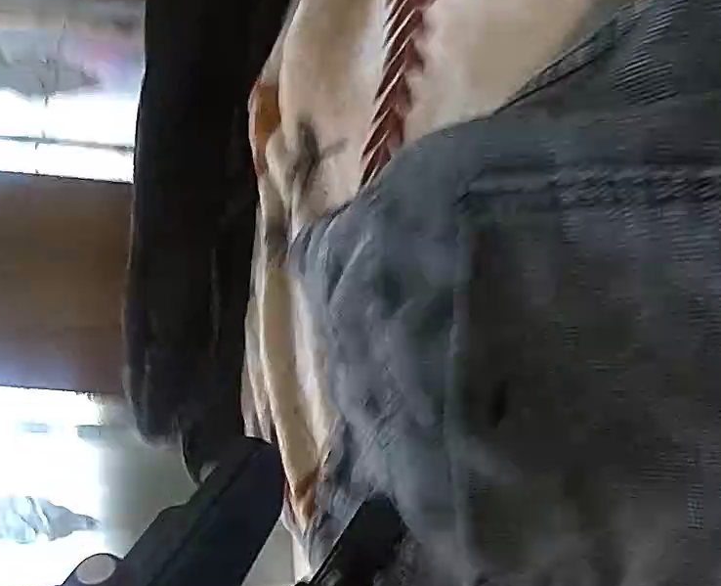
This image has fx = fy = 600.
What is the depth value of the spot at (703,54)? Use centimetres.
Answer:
I'd say 10.5 cm.
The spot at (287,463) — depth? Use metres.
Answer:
I'd say 0.369 m.
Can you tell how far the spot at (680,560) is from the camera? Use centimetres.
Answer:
Approximately 10.2 cm.
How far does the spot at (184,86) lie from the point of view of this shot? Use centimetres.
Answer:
It's about 54.5 cm away.
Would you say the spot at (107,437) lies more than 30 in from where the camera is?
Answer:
Yes
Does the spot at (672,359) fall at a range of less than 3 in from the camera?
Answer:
No
